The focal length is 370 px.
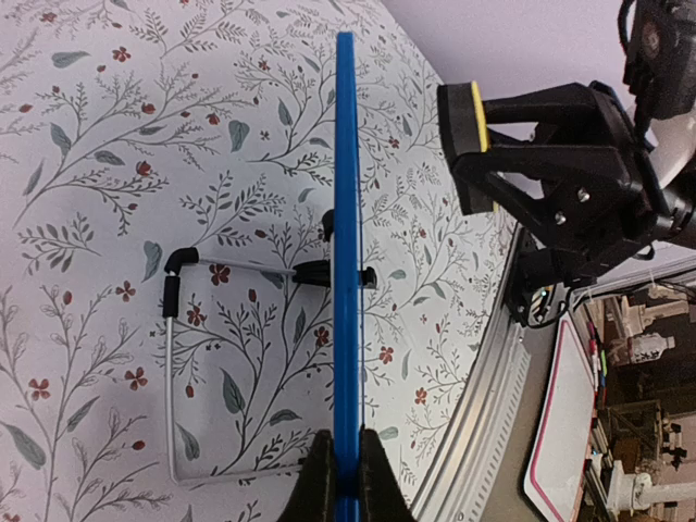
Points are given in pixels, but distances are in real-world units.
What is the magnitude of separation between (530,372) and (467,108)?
1.645 ft

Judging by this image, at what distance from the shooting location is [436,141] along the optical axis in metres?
0.51

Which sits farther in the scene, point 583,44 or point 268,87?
point 583,44

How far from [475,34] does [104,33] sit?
0.57m

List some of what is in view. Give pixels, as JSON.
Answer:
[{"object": "thin wire stand", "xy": [170, 370]}]

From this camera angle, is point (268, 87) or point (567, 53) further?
point (567, 53)

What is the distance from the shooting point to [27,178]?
0.570 ft

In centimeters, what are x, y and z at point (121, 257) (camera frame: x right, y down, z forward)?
(-14.3, 0.1, 20.8)

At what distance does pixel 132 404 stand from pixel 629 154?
11.91 inches

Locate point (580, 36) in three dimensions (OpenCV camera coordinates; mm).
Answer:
(392, -366, 457)

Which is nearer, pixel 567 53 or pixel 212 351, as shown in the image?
pixel 212 351

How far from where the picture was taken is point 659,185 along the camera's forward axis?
0.13m

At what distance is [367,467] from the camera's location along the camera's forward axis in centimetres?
7.2

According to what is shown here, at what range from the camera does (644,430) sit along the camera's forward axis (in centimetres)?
247.0

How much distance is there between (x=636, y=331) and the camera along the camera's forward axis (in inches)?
39.68

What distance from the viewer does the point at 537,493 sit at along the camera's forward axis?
0.44 m

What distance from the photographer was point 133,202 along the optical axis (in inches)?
8.70

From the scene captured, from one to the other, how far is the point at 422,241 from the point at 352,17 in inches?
13.77
